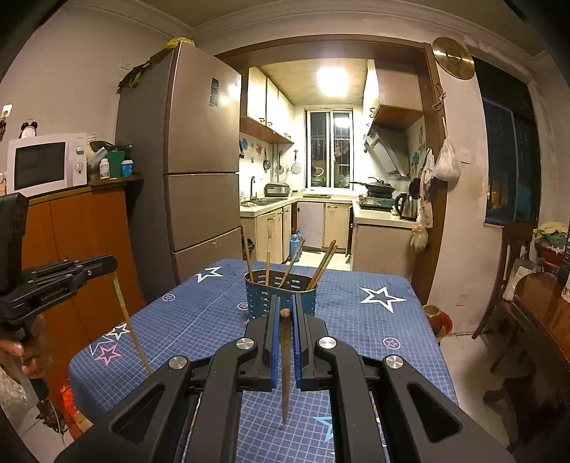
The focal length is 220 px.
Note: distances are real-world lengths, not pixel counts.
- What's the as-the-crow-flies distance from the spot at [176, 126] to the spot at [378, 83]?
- About 1.43 m.
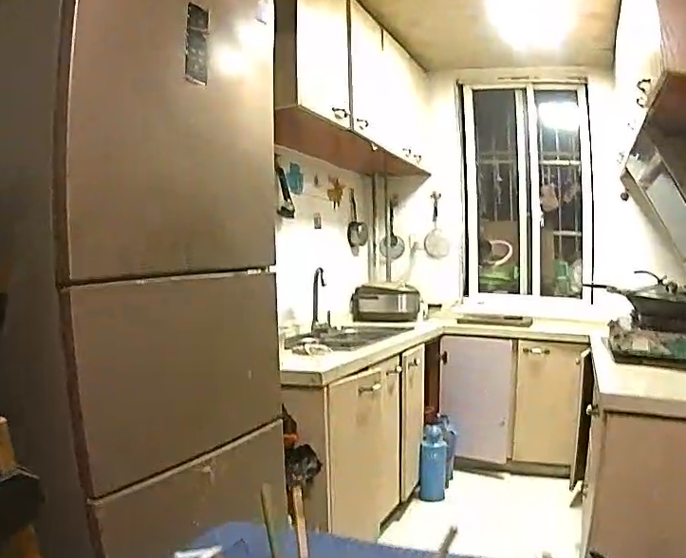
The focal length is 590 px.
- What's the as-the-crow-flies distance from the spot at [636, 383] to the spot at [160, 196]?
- About 1.35 m.
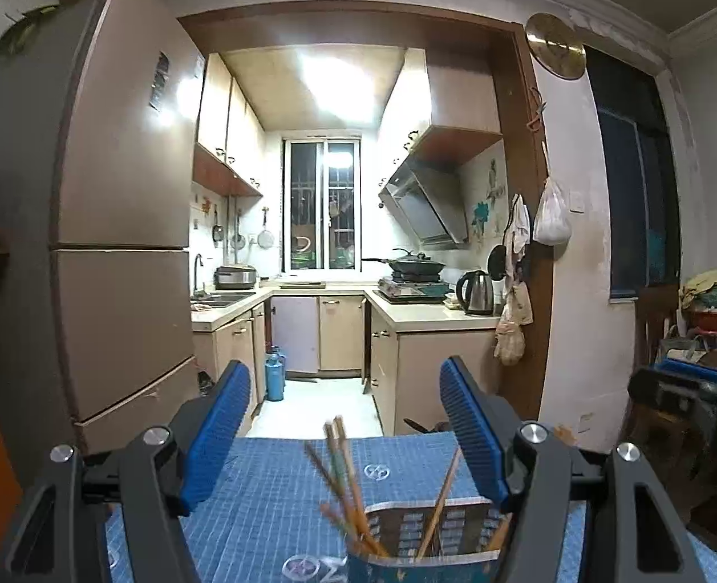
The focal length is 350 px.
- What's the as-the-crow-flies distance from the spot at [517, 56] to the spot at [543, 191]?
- About 0.63 m.
